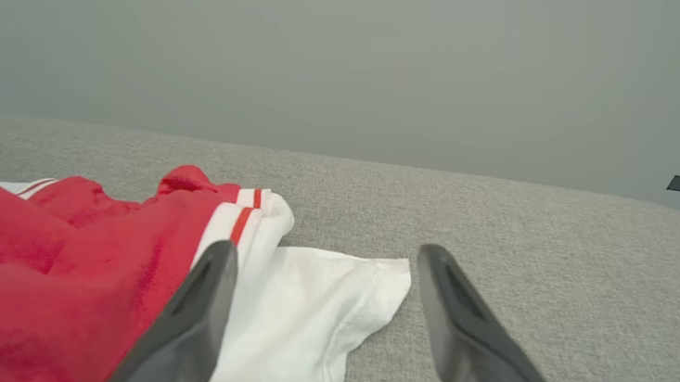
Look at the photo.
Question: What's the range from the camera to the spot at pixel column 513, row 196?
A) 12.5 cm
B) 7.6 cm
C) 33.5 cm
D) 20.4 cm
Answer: C

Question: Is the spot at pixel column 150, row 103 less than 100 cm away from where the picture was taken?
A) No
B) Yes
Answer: B

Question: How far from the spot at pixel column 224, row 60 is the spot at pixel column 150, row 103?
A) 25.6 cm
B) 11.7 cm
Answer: B

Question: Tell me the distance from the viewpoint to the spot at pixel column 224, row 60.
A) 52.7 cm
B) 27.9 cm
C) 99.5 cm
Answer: A

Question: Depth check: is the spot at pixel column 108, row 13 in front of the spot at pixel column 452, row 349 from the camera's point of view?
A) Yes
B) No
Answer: B

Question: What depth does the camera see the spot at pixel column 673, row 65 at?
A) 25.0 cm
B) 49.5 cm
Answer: B

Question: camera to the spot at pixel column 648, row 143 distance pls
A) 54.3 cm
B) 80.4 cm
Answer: A

